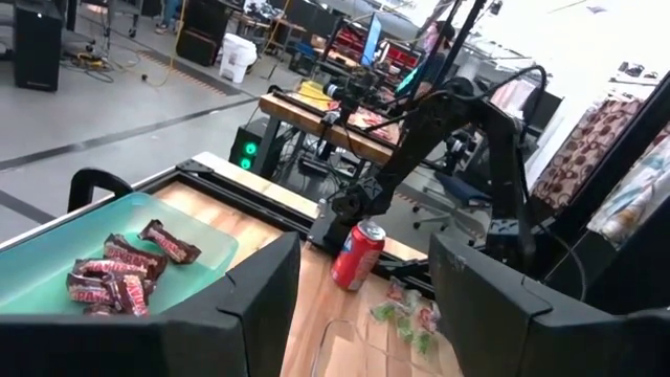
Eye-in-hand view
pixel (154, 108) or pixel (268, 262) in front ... Pixel (268, 262).
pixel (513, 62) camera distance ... 459 cm.
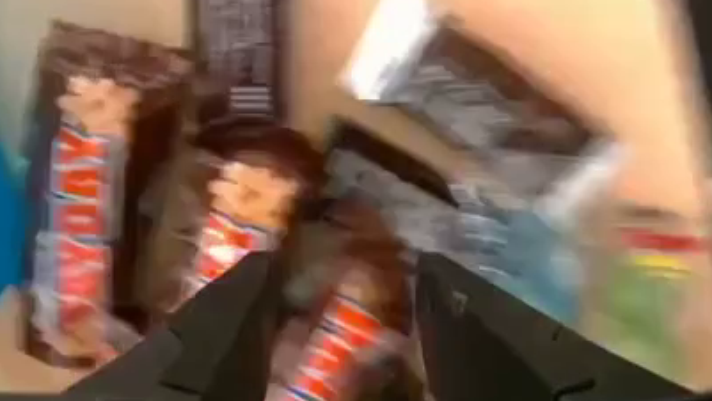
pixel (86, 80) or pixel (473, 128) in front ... Pixel (86, 80).
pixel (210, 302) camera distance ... 8 cm.
